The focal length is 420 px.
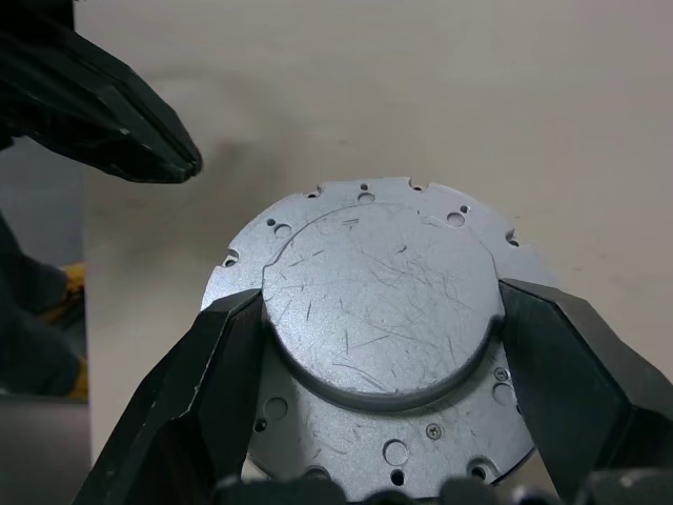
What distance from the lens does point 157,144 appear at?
11.3cm

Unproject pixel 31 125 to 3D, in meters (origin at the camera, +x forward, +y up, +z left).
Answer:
(0.116, 0.036, 0.085)

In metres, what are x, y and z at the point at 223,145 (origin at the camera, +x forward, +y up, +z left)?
(0.188, 0.048, 0.049)

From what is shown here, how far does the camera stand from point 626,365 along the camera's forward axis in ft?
0.210

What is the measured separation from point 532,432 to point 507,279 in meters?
0.033

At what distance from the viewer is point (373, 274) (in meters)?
0.099

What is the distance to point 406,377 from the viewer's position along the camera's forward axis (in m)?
0.084

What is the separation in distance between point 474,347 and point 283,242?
52 mm

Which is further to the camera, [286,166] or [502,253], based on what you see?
[286,166]

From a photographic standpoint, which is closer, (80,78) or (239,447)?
(239,447)

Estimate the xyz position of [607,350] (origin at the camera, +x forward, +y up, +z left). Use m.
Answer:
(0.067, -0.016, -0.045)

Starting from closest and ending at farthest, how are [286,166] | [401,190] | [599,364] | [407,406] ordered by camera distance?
[599,364]
[407,406]
[401,190]
[286,166]

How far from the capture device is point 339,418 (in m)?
0.086

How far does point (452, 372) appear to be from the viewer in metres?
0.084

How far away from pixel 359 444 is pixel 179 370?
3.9 centimetres

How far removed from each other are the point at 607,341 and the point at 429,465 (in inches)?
1.54

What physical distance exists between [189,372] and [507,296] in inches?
2.65

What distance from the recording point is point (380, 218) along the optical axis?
0.108 m

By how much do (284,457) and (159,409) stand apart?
0.105 ft

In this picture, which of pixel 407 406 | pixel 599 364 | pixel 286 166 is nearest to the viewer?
pixel 599 364

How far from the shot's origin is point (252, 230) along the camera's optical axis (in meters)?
0.112

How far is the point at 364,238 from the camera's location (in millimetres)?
105
